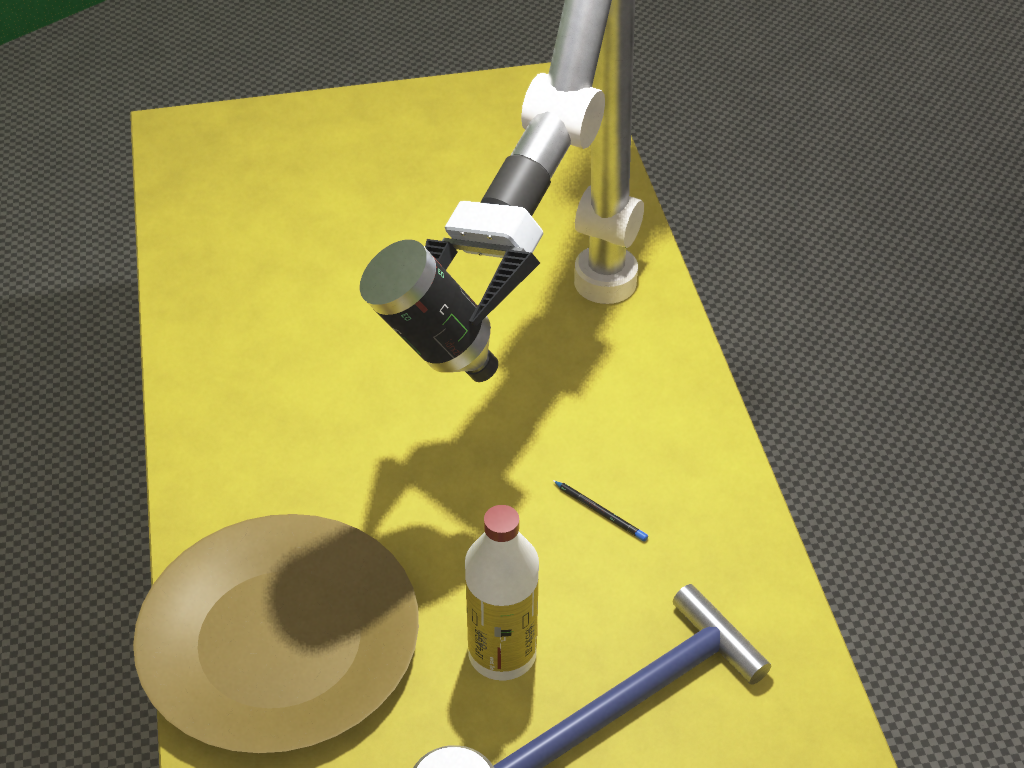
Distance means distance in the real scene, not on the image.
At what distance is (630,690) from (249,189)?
2.830ft

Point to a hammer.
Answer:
(649,680)

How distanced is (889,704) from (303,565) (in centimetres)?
119.0

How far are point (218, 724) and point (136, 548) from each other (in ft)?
4.013

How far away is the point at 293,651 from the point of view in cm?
139.5

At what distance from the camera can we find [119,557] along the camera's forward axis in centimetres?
248.2

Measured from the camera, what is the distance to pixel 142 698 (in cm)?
229.7

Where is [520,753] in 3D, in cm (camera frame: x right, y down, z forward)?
(0.7, 32.5, 129.9)

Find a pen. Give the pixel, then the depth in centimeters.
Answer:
[602, 511], 150.6 centimeters

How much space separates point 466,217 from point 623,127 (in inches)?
11.04

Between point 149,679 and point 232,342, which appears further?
point 232,342

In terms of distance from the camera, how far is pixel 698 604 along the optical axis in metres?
1.405

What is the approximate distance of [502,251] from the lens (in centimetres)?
132.0

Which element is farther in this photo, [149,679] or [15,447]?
[15,447]

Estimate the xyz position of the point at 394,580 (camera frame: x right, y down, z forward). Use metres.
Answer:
(-0.114, 0.190, 1.432)

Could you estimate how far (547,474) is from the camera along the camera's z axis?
1.549 m

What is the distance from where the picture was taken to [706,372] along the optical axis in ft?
5.415

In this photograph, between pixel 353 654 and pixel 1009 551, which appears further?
pixel 1009 551

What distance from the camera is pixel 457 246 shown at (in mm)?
1360
